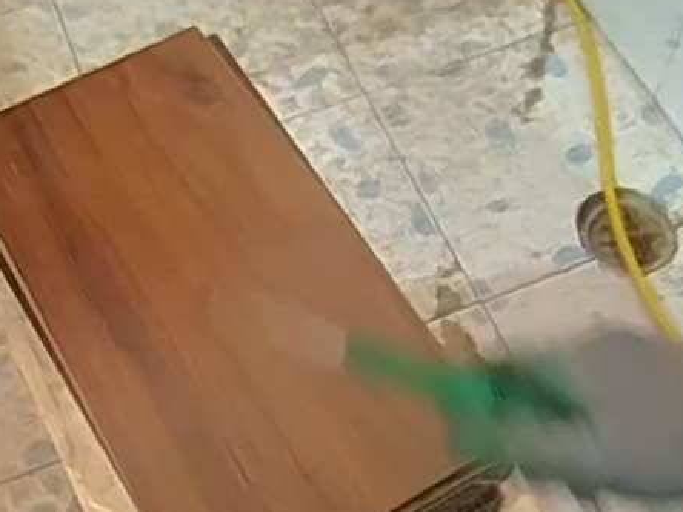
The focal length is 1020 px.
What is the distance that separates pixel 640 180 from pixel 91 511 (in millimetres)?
752

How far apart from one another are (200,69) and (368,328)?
257 mm

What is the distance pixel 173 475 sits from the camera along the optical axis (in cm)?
56.2

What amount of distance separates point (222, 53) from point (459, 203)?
472 mm

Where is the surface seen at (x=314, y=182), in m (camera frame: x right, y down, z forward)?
(-0.018, -0.049, 0.678)

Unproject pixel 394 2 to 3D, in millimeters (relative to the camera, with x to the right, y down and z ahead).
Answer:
(70, -334, 1340)

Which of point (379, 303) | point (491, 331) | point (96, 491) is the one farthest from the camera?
point (491, 331)

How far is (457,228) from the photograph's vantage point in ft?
3.75

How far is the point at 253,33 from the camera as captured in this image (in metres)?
1.32

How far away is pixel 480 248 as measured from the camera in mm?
1123

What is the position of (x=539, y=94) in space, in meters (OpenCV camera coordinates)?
(0.244, -0.199, 1.257)

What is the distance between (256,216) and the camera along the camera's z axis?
0.66 meters

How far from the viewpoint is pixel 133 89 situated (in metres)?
0.73

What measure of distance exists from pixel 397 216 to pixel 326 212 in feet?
1.62

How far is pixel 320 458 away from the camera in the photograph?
564 mm

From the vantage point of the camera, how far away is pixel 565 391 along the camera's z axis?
409 mm

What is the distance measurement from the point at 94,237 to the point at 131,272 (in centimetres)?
3.9

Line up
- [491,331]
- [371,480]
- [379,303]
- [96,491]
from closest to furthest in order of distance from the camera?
1. [371,480]
2. [379,303]
3. [96,491]
4. [491,331]

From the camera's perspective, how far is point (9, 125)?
0.72m

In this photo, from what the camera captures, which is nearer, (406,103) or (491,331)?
(491,331)

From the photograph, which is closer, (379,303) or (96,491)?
(379,303)

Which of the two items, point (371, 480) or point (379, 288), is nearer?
point (371, 480)

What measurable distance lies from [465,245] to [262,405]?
0.58 metres
